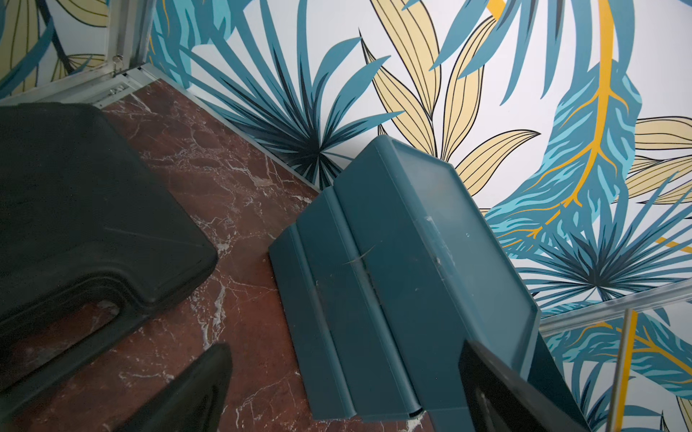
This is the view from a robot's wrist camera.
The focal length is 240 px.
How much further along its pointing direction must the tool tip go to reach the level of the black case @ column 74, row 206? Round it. around 10 centimetres
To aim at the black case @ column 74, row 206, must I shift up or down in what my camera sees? up
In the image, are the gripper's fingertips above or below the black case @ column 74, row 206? below
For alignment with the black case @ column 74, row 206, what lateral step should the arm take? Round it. 20 centimetres to the left
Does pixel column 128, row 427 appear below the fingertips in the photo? yes
